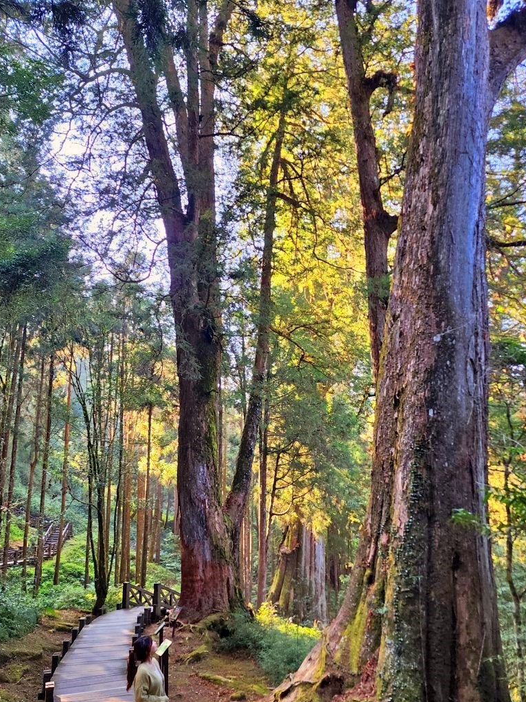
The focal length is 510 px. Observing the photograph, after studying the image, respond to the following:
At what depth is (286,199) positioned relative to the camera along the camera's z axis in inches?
439

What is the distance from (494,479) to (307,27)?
928cm

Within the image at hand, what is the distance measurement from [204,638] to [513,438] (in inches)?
317

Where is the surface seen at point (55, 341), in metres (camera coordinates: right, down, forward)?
(-5.05, -0.21, 12.61)

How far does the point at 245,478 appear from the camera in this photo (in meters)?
11.7

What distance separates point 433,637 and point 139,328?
8.16m

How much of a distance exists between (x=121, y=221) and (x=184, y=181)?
2057 mm

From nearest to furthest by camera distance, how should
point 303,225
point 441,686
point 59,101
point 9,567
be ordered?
point 441,686
point 59,101
point 303,225
point 9,567

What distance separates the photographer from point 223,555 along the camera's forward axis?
10610 mm

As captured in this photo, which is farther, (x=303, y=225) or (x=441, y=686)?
(x=303, y=225)

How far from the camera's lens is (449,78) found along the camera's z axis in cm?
526

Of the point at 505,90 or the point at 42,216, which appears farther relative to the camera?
the point at 42,216

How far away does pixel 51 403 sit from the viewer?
53.1 ft

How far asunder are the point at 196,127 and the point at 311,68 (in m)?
2.91

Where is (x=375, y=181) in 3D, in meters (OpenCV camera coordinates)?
(1.62, -2.42, 7.40)

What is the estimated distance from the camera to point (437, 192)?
16.6ft

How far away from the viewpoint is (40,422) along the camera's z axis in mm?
17934

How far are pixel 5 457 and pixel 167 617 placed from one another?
6792mm

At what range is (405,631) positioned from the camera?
3996 millimetres

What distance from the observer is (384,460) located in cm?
525

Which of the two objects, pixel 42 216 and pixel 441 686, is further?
pixel 42 216

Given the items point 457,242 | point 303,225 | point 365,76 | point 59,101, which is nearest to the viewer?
point 457,242

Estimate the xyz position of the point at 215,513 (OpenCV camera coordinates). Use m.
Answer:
(-1.02, 3.53, 10.79)
